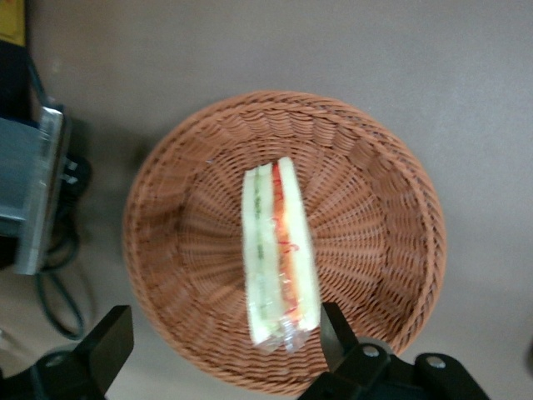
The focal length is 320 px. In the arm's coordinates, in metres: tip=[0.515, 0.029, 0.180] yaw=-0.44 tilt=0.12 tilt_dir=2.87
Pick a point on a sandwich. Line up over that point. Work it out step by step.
Sandwich: at (278, 254)
Going straight down, the gripper lands at: (265, 251)
Gap right in the image: about 0.010 m
Gap up in the image: about -0.002 m
Image right, in the arm's axes = (cos(yaw), sin(yaw)) = (cos(-0.44), sin(-0.44)) = (0.905, -0.426)
Image up, in the arm's axes = (-sin(yaw), cos(yaw)) = (0.426, 0.905)
Move = gap right * image right + gap up * image up = 0.010 * (0.905, -0.426) + (-0.002) * (0.426, 0.905) = (0.008, -0.006) m
Goal = tip + move = (0.515, 0.029) + (0.008, -0.006) = (0.523, 0.023) m
Distance to move = sqrt(0.008^2 + (-0.006)^2) = 0.010 m
Lined up before the move (within 0.02 m)? 0.010 < 0.02, so yes
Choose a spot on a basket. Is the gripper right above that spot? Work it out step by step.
Basket: at (375, 182)
Going straight down, the gripper lands at: (265, 251)
Gap right in the image: about 0.093 m
Gap up in the image: about 0.044 m
Image right, in the arm's axes = (cos(yaw), sin(yaw)) = (cos(-0.44), sin(-0.44)) = (0.905, -0.426)
Image up, in the arm's axes = (-sin(yaw), cos(yaw)) = (0.426, 0.905)
Move = gap right * image right + gap up * image up = 0.093 * (0.905, -0.426) + 0.044 * (0.426, 0.905) = (0.103, 0.000) m
Goal = tip + move = (0.515, 0.029) + (0.103, 0.000) = (0.618, 0.029) m
Distance to move = sqrt(0.103^2 + 0.000^2) = 0.103 m
Lined up (within 0.02 m)? 0.103 >= 0.02, so no
